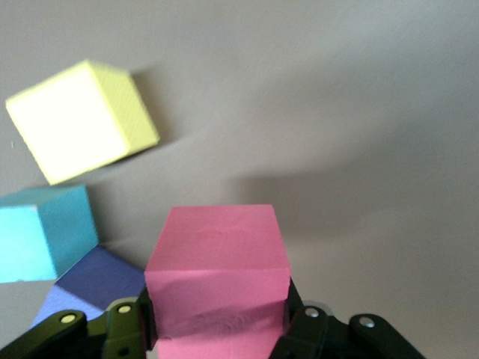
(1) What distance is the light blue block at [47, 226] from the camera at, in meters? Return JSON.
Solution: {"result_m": 0.209}
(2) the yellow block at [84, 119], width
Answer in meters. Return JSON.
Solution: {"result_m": 0.060}
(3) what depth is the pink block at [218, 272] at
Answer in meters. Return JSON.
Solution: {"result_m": 0.116}
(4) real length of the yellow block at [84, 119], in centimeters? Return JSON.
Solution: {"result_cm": 8.5}
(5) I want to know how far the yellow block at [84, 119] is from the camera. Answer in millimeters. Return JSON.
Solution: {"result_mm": 182}
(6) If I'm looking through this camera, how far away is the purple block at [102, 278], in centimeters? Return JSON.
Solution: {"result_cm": 24.1}
